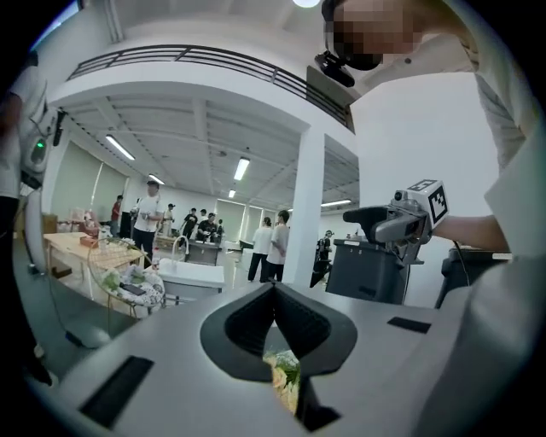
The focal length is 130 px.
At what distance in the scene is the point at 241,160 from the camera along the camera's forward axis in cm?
231.0

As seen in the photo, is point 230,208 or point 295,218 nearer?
point 295,218

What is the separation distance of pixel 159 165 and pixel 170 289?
14.464ft

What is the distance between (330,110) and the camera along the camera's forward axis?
1791mm

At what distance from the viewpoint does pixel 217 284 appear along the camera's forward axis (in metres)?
0.976

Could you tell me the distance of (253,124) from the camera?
172.5 cm

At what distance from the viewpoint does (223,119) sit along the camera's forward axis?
5.356 ft

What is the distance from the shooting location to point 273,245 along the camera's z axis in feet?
6.856

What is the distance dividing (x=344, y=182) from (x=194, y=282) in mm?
3725

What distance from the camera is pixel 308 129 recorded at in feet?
4.628

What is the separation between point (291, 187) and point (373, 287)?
3777mm

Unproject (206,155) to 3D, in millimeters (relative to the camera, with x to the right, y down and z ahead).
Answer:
(-1509, -1502, 2607)

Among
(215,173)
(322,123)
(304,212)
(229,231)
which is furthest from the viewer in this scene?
(229,231)

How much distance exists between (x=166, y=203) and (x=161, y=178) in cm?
98.9

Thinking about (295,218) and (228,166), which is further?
(228,166)

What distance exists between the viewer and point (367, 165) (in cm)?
159.0

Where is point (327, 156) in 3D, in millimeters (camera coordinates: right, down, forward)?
(1057, -1241, 2233)
